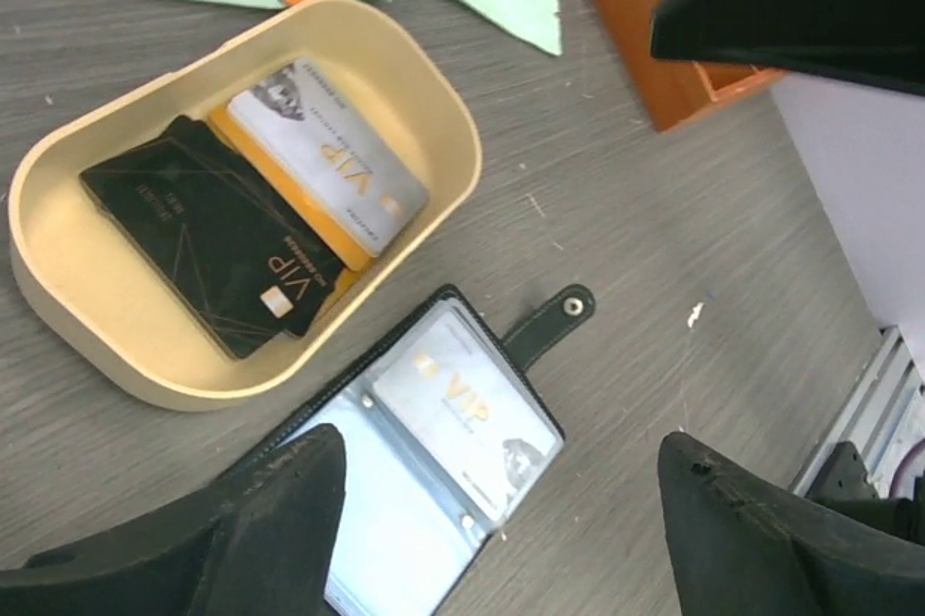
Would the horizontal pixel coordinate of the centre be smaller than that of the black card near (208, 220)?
No

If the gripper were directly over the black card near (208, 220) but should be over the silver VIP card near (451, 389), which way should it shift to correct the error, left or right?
Right

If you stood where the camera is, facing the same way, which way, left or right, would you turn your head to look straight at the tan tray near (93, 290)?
Left

